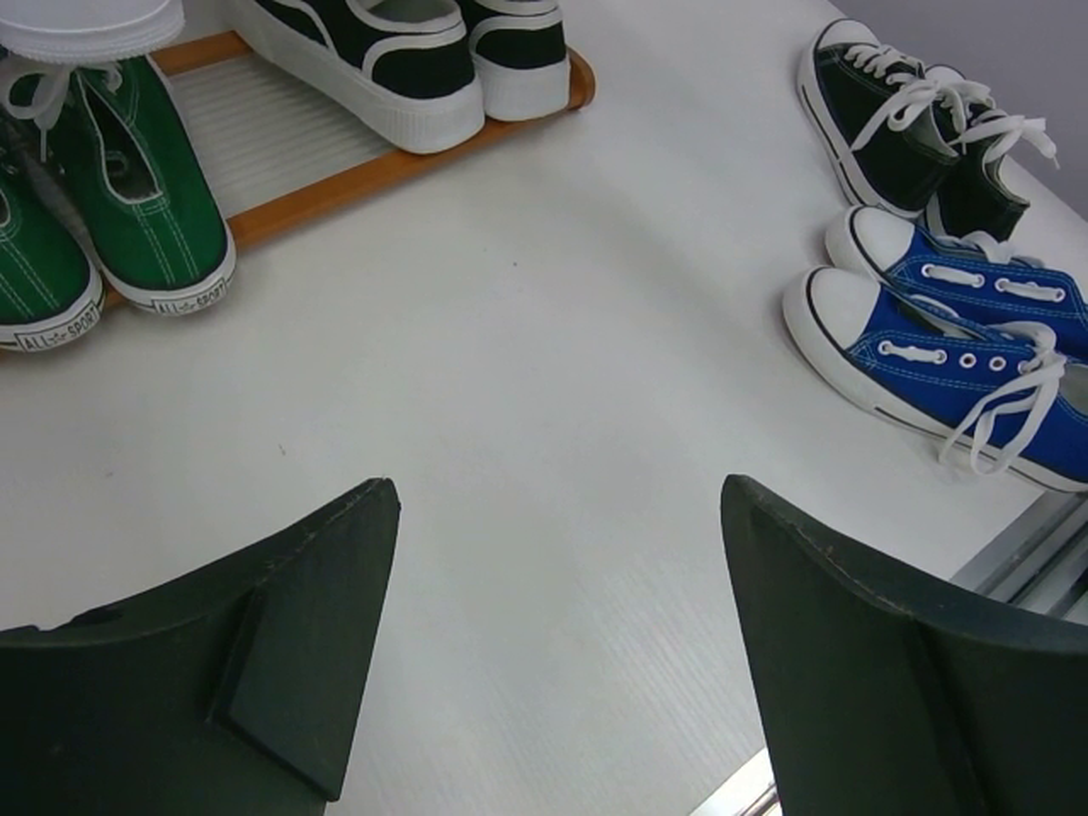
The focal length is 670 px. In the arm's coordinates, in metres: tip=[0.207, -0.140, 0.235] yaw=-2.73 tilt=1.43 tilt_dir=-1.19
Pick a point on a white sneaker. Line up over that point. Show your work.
White sneaker: pixel (77, 33)
Going straight down, the gripper lands at: (478, 674)
Error right in the image ≈ -0.184 m
Error up in the image ≈ 0.195 m
Image right, in the arm's axes = (cos(yaw), sin(yaw)) = (cos(-2.73), sin(-2.73)) = (-0.916, -0.400)
Image up, in the arm's axes = (-sin(yaw), cos(yaw)) = (0.400, -0.916)
Move = error right × image right + error up × image up = -0.184 × (-0.916, -0.400) + 0.195 × (0.400, -0.916) = (0.247, -0.105) m
New position = tip + move = (0.207, -0.140) + (0.247, -0.105) = (0.454, -0.245) m
Length of the move = √(0.247² + (-0.105)²) = 0.268 m
Lined up before the move (within 0.02 m)? 0.268 ≥ 0.02, so no
